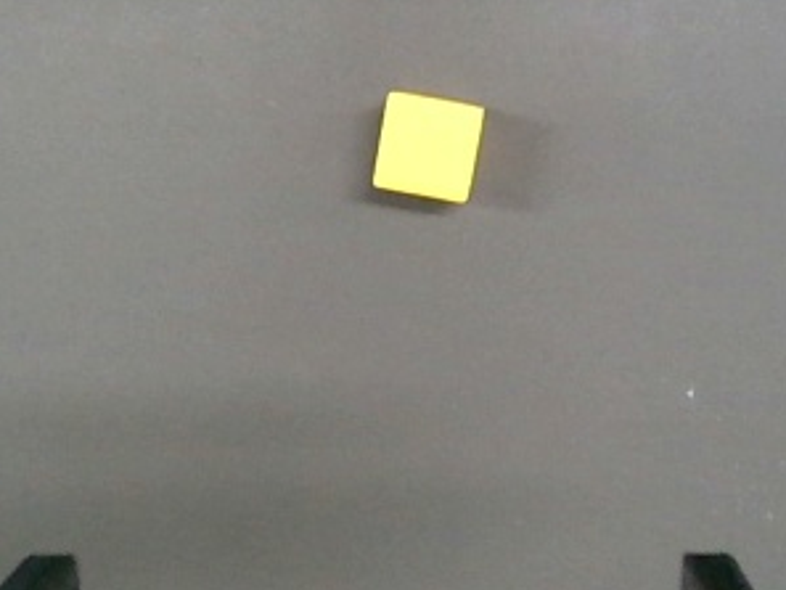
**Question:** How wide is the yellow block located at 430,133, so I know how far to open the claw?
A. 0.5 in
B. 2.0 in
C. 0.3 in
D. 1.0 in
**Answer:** B

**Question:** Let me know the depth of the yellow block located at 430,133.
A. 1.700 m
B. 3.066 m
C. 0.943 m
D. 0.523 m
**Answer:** D

